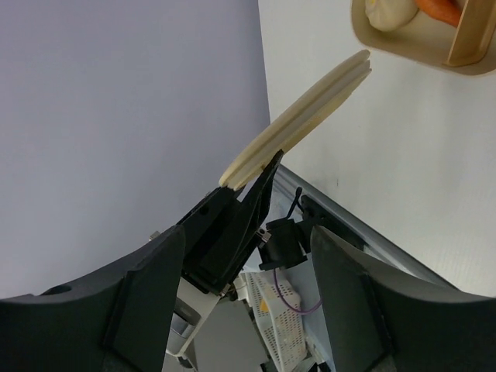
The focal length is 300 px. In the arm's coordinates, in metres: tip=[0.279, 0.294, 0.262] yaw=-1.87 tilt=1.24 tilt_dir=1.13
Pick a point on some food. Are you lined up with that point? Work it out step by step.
Food: at (388, 15)
Spot straight below the gripper: right of the picture
Error right in the picture: about -0.171 m
Error up in the picture: about 0.043 m
Picture right, in the arm's axes = (cos(yaw), sin(yaw)) = (cos(-1.87), sin(-1.87)) = (-0.295, -0.956)
Picture up, in the arm's axes = (-sin(yaw), cos(yaw)) = (0.956, -0.295)
Move = error right * picture right + error up * picture up = -0.171 * (-0.295, -0.956) + 0.043 * (0.956, -0.295) = (0.092, 0.151) m
New position = tip + move = (0.279, 0.294) + (0.092, 0.151) = (0.371, 0.445) m
Distance to move = sqrt(0.092^2 + 0.151^2) = 0.177 m
Lined up (within 0.02 m)? 0.177 >= 0.02, so no
